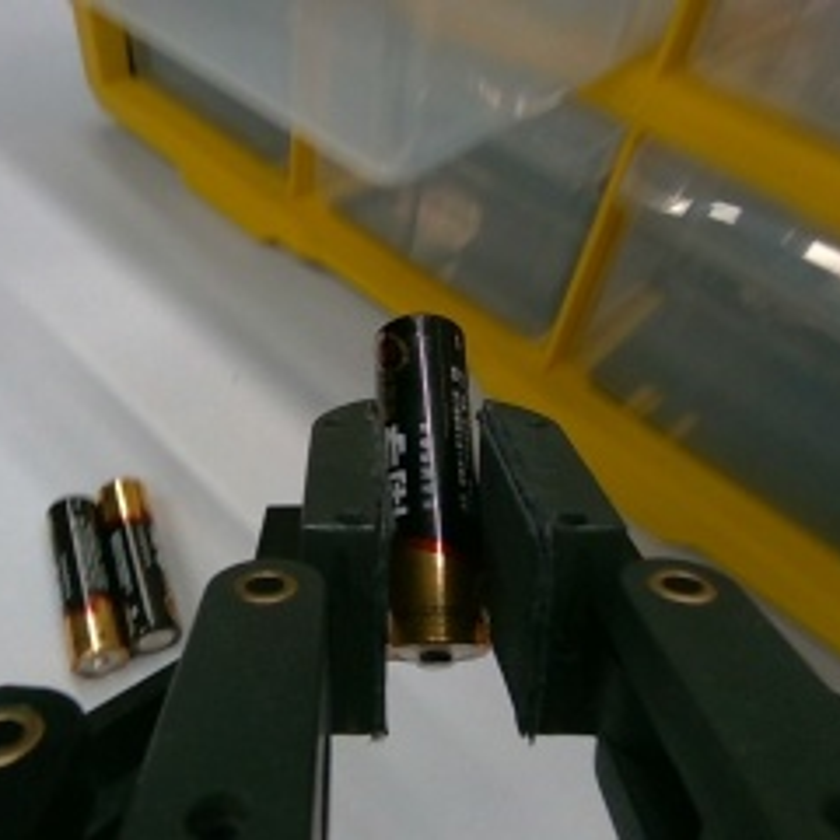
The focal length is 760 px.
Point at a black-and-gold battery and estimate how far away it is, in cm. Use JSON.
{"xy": [141, 593], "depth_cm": 19.5}
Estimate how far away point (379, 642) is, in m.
0.079
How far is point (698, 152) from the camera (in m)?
0.170
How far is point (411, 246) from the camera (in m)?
0.266
